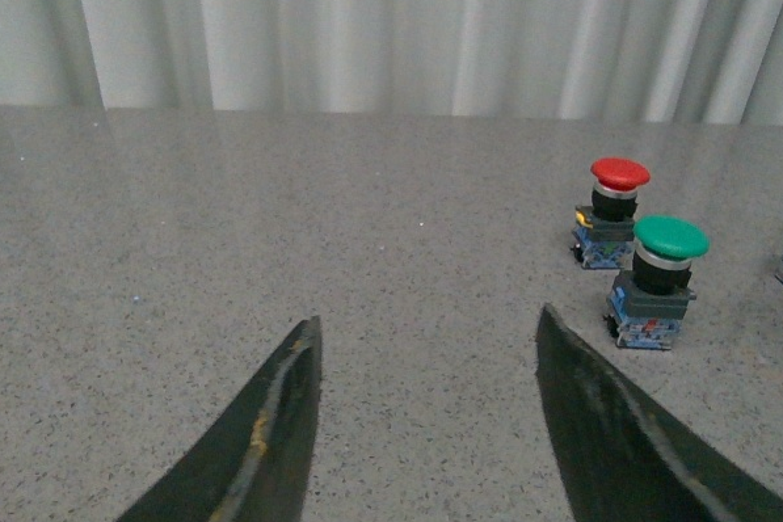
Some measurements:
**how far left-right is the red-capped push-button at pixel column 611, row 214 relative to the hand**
16.0 cm right

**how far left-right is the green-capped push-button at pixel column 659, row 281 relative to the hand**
15.0 cm right

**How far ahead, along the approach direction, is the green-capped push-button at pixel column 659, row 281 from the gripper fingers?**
15.5 cm

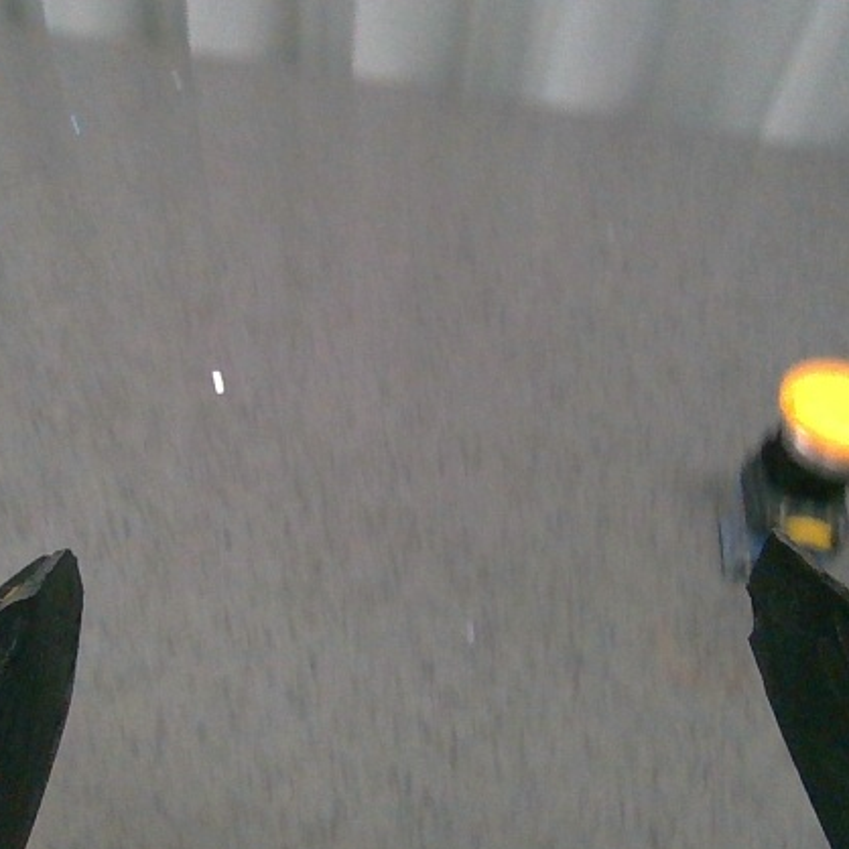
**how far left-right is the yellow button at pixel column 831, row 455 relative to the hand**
14.3 cm right

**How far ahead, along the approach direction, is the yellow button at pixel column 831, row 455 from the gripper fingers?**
12.3 cm

